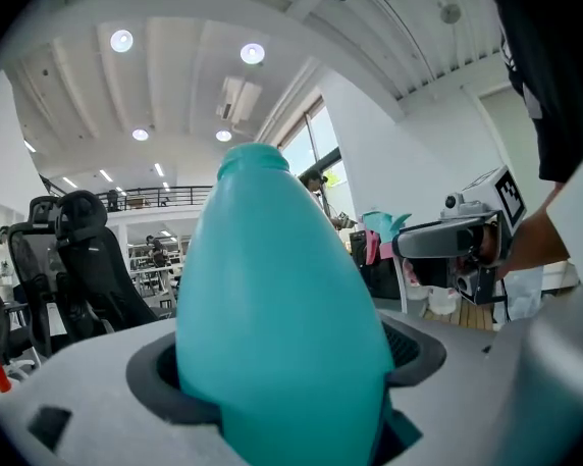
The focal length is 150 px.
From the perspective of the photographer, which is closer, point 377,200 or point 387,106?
point 387,106

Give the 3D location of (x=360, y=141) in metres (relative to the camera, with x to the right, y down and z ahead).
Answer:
(1.197, -1.621, 2.343)

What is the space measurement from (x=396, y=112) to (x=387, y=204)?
4.446 feet

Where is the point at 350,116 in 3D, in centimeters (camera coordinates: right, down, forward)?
(108.8, -219.5, 239.8)

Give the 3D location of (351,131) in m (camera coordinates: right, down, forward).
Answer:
(1.091, -1.896, 2.448)

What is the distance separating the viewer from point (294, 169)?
15.142ft

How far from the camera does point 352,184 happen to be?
2.62 metres

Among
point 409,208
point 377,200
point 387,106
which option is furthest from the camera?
point 377,200

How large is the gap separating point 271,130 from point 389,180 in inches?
166.64

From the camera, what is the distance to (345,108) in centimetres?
244.6

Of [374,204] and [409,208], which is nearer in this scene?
[409,208]

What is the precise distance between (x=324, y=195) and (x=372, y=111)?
207.1 centimetres

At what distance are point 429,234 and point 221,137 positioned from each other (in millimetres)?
6090

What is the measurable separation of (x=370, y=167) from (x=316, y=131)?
7.347 ft

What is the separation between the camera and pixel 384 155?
2.04 m

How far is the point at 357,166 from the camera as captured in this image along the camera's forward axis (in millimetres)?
2491

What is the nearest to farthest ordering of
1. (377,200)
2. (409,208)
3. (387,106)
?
(387,106) → (409,208) → (377,200)

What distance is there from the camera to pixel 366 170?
7.724 ft

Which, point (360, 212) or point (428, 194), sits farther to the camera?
point (360, 212)

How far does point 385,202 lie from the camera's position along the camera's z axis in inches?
85.12

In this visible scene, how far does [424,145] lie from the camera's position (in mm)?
1523

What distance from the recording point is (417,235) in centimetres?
11.8

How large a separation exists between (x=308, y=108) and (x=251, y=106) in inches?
68.59
